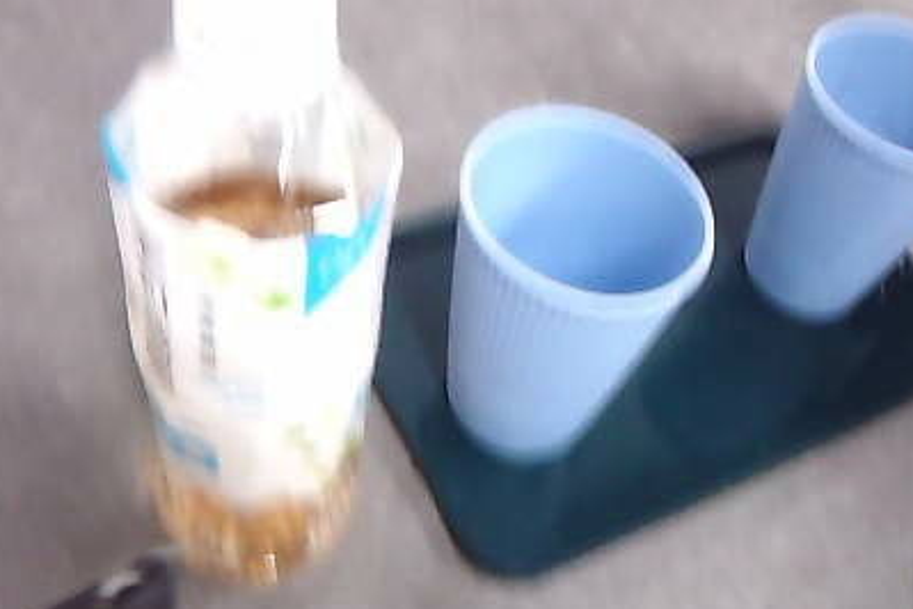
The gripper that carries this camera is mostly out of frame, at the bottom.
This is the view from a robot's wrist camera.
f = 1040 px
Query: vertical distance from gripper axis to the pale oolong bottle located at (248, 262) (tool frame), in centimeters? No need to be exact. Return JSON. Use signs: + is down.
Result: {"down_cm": -1}
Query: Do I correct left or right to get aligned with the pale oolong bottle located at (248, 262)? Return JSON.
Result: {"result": "left"}
